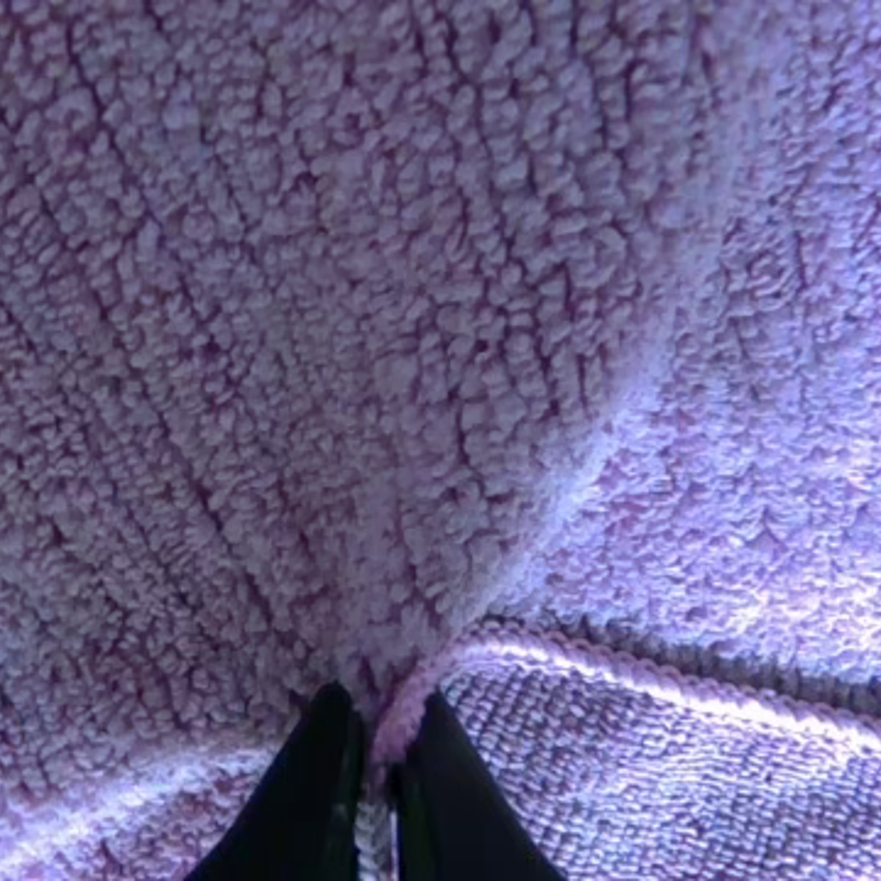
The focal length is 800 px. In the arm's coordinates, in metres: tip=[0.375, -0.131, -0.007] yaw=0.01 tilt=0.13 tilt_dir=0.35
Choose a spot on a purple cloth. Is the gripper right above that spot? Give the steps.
Purple cloth: pixel (201, 343)
Where the gripper would land: (365, 723)
Gap right in the image ≈ -0.016 m
Gap up in the image ≈ 0.048 m
Image right, in the arm's axes = (cos(yaw), sin(yaw)) = (cos(0.01), sin(0.01)) = (1.000, 0.010)
Image up, in the arm's axes = (-sin(yaw), cos(yaw)) = (-0.010, 1.000)
Move = gap right × image right + gap up × image up = -0.016 × (1.000, 0.010) + 0.048 × (-0.010, 1.000) = (-0.016, 0.048) m
Target = tip + move = (0.375, -0.131) + (-0.016, 0.048) = (0.359, -0.083) m
Length of the move = √((-0.016)² + 0.048²) = 0.051 m
Lined up (within 0.02 m)? 0.051 ≥ 0.02, so no
